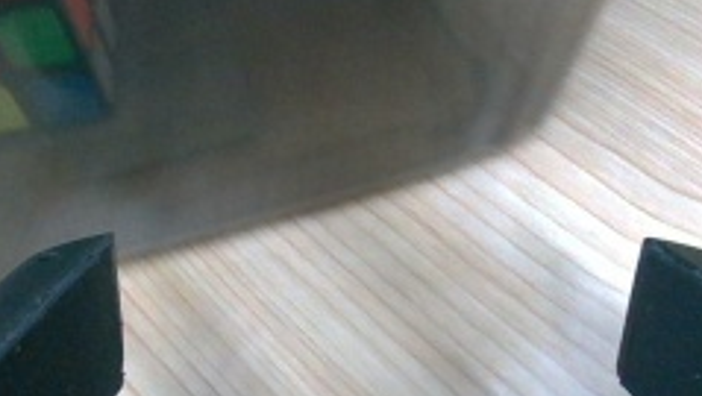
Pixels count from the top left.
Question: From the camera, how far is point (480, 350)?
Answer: 129 mm

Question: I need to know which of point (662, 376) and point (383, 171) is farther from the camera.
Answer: point (383, 171)

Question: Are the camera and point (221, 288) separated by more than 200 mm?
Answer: no

